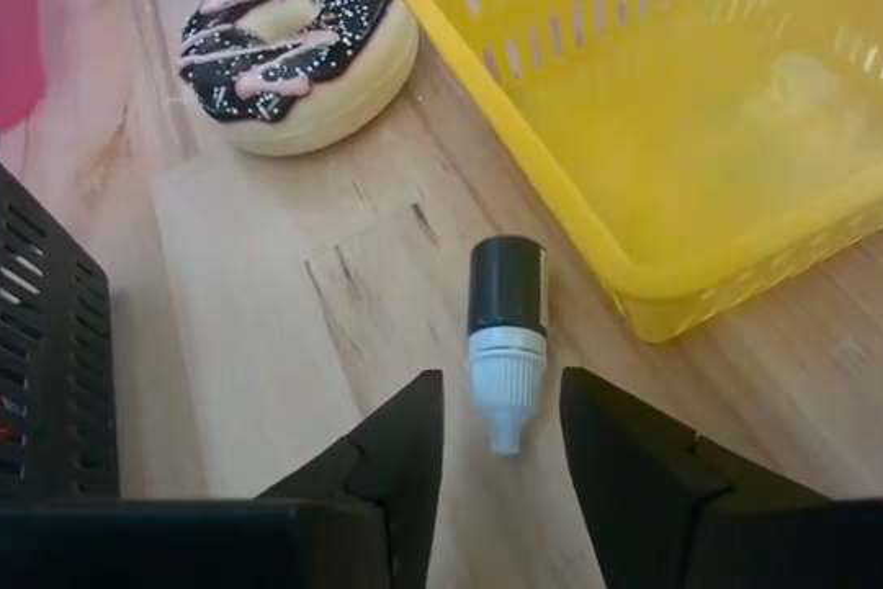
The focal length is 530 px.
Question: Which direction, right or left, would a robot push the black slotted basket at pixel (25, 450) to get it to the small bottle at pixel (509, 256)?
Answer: right

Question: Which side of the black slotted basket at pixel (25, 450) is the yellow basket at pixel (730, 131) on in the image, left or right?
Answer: right

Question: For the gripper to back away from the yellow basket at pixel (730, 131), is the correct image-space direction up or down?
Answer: down

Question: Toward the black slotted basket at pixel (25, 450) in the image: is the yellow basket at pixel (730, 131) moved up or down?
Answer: down

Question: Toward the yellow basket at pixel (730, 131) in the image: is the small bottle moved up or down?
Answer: up

